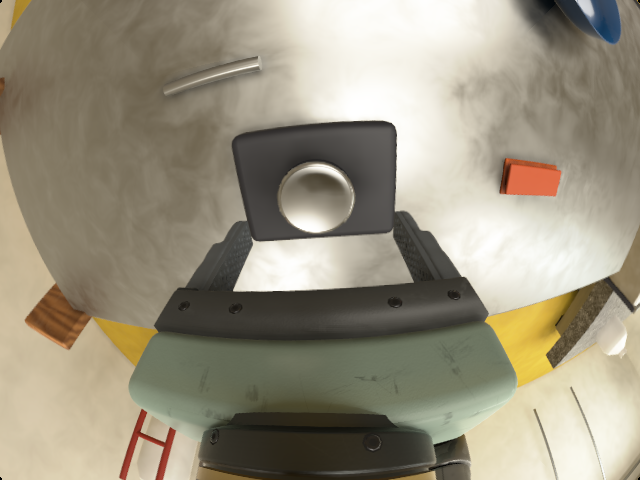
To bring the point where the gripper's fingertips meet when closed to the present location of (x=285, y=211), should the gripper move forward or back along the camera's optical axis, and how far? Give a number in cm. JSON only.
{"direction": "forward", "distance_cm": 3.8}

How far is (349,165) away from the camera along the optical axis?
0.700 feet

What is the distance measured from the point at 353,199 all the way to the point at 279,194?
0.061 metres

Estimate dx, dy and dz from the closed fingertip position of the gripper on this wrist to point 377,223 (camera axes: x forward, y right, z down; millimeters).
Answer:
(81, 59, -9)

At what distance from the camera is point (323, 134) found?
199 mm

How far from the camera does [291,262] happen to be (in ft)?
1.038

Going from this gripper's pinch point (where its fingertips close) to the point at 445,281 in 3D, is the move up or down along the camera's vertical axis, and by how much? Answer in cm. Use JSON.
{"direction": "down", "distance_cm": 2.3}

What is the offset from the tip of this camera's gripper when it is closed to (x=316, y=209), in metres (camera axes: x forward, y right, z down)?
(0.037, -0.004, -0.017)

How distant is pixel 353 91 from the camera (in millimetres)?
207

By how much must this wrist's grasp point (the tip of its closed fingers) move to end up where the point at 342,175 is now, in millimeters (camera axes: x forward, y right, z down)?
(21, 17, -43)

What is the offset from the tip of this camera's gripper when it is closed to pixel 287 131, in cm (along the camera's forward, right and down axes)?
(3.6, -3.0, -9.0)

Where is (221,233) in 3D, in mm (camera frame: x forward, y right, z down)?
(295, -128, -8)

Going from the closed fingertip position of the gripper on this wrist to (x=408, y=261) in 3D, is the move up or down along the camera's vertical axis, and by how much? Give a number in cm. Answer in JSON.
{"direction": "down", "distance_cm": 2.0}

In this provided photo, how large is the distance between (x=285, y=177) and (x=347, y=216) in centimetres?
6.2

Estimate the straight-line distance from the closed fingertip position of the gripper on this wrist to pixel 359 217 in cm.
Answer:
8.8

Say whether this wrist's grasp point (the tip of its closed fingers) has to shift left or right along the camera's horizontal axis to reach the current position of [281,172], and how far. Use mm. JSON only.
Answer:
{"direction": "left", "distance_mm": 37}

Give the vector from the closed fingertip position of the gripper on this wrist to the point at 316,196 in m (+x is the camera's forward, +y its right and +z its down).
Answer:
(0.031, -0.004, -0.027)

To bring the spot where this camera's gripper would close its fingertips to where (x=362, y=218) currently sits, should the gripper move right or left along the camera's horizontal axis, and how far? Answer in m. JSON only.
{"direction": "right", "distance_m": 0.043}

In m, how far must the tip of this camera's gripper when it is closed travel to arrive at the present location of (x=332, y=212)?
0.042

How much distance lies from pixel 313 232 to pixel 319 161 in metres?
0.063
